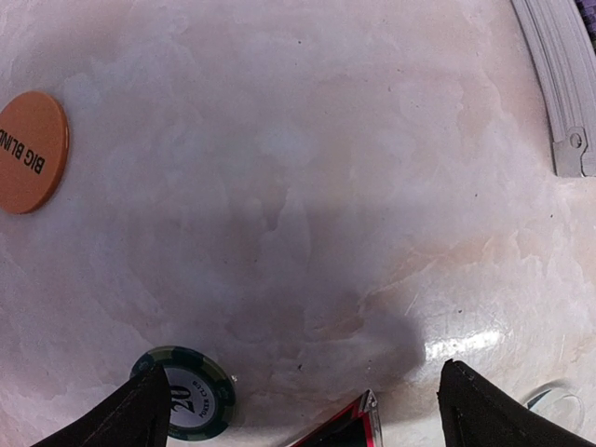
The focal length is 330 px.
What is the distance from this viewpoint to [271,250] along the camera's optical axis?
10.2 cm

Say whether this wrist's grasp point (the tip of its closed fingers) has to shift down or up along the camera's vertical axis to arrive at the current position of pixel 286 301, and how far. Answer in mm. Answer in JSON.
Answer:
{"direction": "up", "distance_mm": 26}

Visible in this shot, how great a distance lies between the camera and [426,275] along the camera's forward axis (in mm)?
105

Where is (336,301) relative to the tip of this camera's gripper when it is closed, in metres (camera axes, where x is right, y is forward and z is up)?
(0.011, 0.009, 0.026)

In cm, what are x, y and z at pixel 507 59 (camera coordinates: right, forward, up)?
(8.5, 10.4, 6.7)

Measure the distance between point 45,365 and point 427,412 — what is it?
6.18 inches

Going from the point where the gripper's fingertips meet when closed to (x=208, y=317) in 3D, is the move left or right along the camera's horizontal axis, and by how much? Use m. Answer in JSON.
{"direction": "left", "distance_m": 0.031}

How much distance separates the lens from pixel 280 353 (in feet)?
0.340

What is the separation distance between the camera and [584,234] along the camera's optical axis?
0.108 meters

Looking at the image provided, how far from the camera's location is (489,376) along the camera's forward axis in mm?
108

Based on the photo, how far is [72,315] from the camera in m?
0.100

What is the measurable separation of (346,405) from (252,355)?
0.039 meters

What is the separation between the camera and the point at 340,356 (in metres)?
0.104

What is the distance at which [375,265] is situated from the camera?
0.341ft

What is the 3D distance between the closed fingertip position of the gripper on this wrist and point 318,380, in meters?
0.012

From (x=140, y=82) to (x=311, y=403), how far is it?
0.128 metres

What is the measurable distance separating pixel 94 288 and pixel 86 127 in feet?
0.190

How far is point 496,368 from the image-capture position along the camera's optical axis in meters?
0.108

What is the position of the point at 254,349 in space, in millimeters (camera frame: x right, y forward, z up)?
(-15, 103, -42)

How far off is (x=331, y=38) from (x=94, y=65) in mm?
88

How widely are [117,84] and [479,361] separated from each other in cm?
17.0

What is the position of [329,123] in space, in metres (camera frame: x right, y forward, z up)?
(0.010, 0.102, 0.032)
